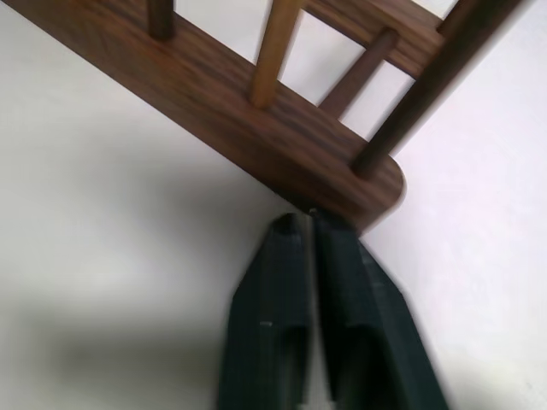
Between the spot at (116,381) and the spot at (168,190), the one more in the foreground is the spot at (116,381).
The camera is separated from the spot at (174,172) by 0.104 metres.
The distance between the lens and the spot at (183,40) is 0.103 metres.
The estimated depth of the spot at (332,34) from the camera is 0.162 metres.
Measured from the camera, the spot at (48,233) is 0.088 metres away.
